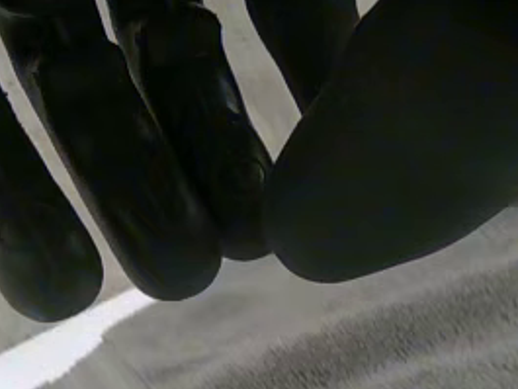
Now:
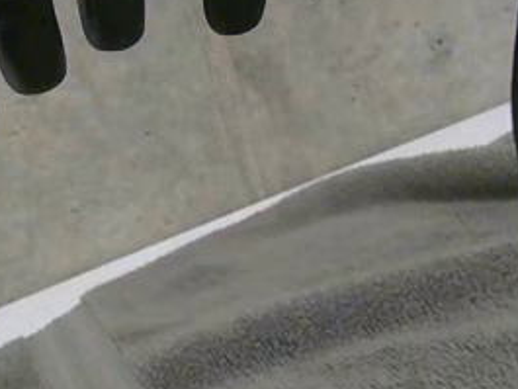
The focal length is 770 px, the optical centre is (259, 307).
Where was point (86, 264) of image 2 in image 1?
[100, 296]
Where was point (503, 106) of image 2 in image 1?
hidden
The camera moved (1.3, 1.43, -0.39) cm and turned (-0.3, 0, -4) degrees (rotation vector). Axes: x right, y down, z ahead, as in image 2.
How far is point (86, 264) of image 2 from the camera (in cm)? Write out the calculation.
Same point in image 1: (100, 296)
Lens distortion: small
Without the rotation = (100, 296) rotated by (0.3, 0, 4) degrees = (101, 281)
Disparity in y = 281 - 264 = 17 px
Pixels from centre = 281 - 307 = -26 px
Depth = (focal length × move down - pixels from centre × move ahead) / disparity = (770 × 1.43 - (-26) × (-0.39)) / 17 = (1101.1 - 10.14) / 17 = 1090.96 / 17 = 64.2 cm
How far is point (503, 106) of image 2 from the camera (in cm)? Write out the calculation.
Same point in image 1: hidden, so can't triangulate
Depth ≈ 74.8 cm
